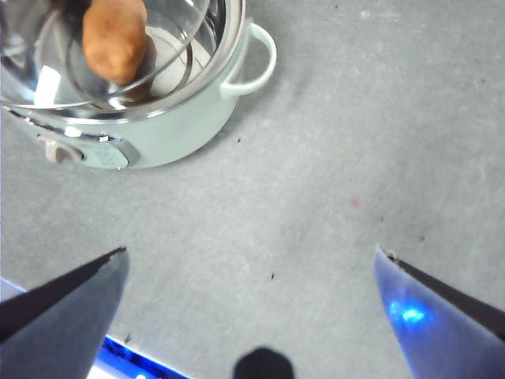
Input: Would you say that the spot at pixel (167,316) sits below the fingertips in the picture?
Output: yes
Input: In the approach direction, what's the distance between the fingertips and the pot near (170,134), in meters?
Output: 0.209
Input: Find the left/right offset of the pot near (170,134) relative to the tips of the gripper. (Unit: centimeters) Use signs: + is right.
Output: -8.1
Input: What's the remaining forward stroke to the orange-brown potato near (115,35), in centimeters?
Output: 24.0
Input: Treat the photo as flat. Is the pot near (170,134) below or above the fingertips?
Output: above
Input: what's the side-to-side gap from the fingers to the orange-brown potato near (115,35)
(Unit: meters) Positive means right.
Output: -0.130
